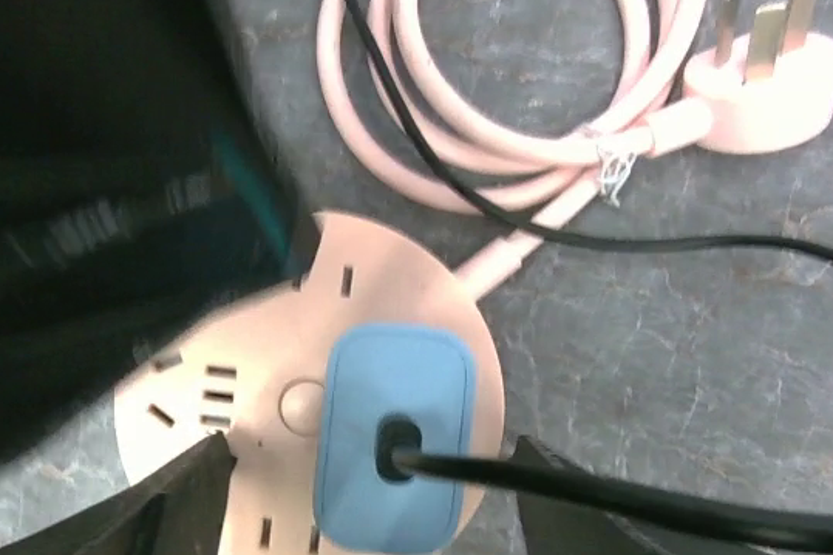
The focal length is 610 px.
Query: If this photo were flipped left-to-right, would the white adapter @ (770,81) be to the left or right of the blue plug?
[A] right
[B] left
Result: B
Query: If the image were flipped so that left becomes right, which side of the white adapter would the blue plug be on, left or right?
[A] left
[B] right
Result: B
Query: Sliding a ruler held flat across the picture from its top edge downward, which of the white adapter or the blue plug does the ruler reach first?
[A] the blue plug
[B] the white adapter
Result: B
